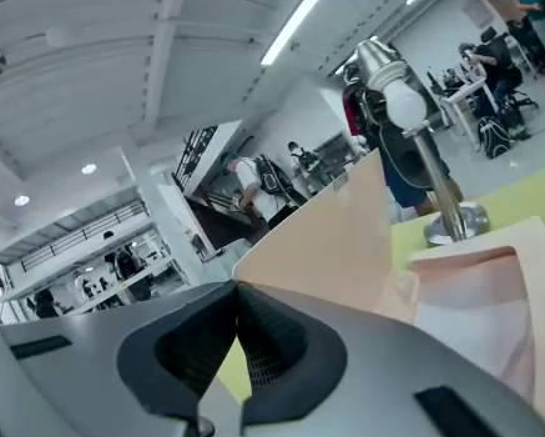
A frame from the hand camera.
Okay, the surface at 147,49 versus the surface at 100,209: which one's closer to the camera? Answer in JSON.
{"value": "surface at 147,49"}
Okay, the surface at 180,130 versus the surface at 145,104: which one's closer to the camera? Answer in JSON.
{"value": "surface at 145,104"}
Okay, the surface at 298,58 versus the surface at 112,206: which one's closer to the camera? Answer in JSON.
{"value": "surface at 112,206"}
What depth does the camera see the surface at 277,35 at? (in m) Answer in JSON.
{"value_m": 1.56}
